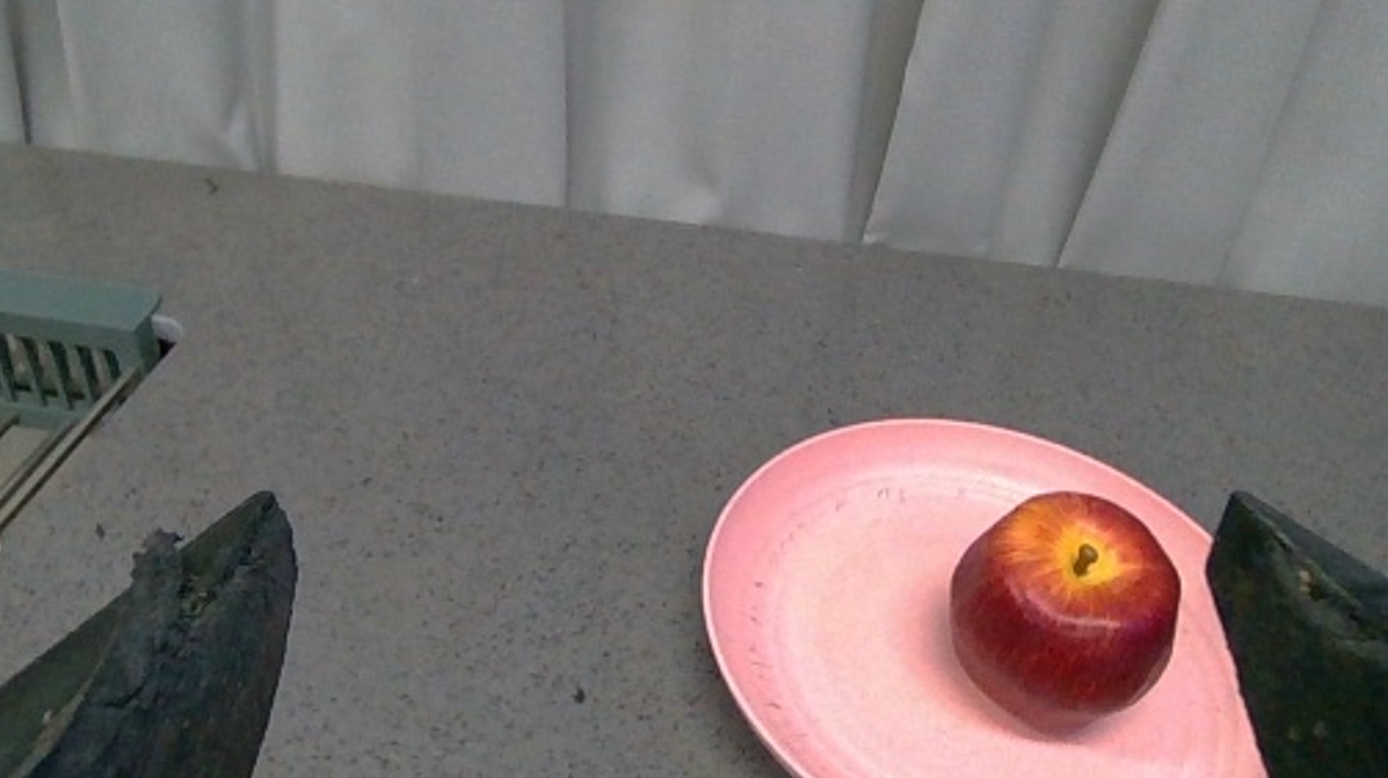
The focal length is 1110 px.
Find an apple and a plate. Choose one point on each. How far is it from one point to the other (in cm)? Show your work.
Apple: at (1066, 589), depth ≈ 38.0 cm
Plate: at (834, 547), depth ≈ 48.5 cm
Offset across the image ≈ 6.2 cm
Depth offset = 48.5 - 38.0 = 10.5 cm
Distance = √(offset across the image² + depth offset²) = √(6.2² + 10.5²) = 12.2 cm
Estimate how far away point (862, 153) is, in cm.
70.2
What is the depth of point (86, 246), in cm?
67.9
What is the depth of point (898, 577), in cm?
47.3
